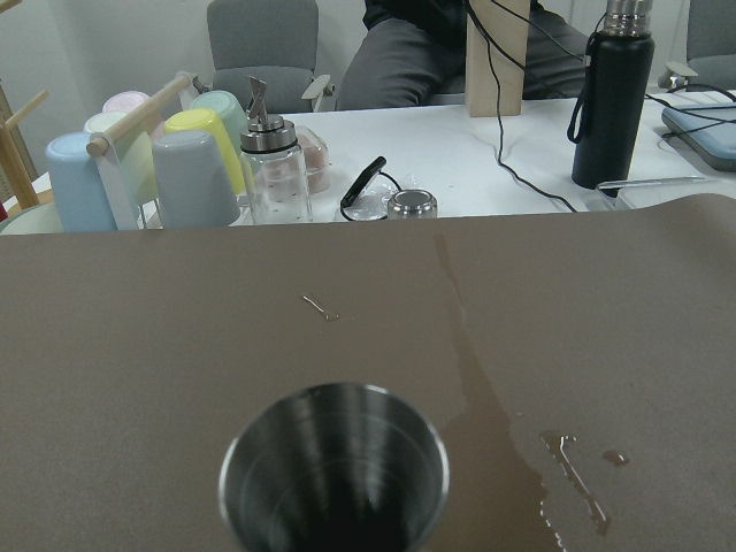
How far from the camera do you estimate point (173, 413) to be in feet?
0.933

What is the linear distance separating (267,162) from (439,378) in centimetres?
27.8

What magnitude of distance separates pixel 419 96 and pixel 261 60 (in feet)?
3.370

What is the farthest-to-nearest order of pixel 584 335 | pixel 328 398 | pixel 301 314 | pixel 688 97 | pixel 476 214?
pixel 688 97
pixel 476 214
pixel 301 314
pixel 584 335
pixel 328 398

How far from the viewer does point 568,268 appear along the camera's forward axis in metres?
0.372

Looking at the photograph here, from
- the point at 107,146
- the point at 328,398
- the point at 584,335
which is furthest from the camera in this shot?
the point at 107,146

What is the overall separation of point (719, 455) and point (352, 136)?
80.2 cm

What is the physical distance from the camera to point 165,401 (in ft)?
0.958

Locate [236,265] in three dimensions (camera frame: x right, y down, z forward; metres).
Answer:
(-0.101, -0.010, 0.408)

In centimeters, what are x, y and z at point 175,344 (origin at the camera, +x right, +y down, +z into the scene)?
(-12.0, 4.1, 33.2)

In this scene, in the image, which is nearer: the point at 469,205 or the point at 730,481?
the point at 730,481

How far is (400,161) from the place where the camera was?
83.3 centimetres

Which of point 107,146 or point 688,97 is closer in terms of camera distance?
point 107,146

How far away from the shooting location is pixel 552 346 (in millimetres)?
307

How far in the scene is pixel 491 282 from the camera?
1.193 feet

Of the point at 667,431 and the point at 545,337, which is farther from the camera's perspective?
the point at 545,337

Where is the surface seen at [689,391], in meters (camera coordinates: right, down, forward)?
(0.164, 0.058, 0.272)

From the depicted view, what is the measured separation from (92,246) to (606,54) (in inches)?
23.13

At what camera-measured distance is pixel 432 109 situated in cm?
104.3

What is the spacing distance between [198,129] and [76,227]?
14.7cm

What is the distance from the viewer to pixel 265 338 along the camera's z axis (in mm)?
332

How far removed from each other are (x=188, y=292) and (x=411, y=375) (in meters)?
0.179

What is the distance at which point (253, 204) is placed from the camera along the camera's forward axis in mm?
505
